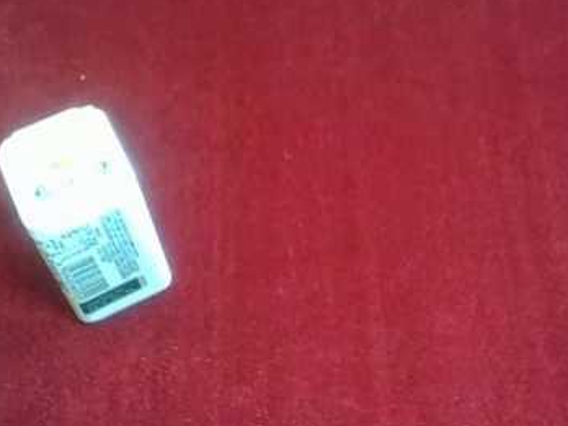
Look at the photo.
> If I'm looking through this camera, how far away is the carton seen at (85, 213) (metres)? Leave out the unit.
0.34
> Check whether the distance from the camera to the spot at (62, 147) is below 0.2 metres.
nope
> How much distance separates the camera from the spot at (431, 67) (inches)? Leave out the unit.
18
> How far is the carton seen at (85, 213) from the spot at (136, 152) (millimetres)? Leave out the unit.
111
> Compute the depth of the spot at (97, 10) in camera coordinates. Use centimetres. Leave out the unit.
50
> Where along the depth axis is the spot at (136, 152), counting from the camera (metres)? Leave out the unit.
0.45
